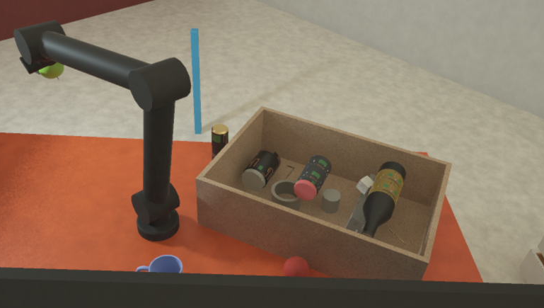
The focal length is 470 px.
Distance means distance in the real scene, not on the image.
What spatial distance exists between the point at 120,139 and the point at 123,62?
2.187 feet

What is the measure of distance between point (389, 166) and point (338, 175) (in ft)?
0.764

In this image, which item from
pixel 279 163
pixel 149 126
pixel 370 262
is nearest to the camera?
pixel 149 126

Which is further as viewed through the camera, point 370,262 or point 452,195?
point 452,195

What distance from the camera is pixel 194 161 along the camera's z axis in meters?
1.535

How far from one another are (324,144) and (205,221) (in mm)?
444

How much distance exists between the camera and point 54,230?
4.163ft

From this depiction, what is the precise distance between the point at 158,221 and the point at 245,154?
35.5 centimetres

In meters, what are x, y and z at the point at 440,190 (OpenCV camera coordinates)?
(0.445, 0.095, 1.244)

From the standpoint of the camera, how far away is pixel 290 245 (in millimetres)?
1207

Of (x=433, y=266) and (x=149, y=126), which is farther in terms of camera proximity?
(x=433, y=266)

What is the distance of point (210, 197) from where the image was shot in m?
1.234

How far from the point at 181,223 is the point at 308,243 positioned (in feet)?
1.234

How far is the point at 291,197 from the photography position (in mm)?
1426

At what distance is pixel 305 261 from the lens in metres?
1.175

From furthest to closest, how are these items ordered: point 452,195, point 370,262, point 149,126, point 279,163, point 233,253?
point 452,195 > point 279,163 > point 233,253 > point 370,262 > point 149,126

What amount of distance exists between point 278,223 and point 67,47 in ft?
2.104

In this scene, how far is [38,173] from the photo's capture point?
1.441 m

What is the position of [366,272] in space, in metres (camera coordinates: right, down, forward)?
(0.231, 0.288, 1.144)

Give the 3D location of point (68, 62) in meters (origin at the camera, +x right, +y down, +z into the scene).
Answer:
(-0.462, -0.207, 1.072)

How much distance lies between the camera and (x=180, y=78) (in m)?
0.948

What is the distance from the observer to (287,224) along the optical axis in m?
1.168
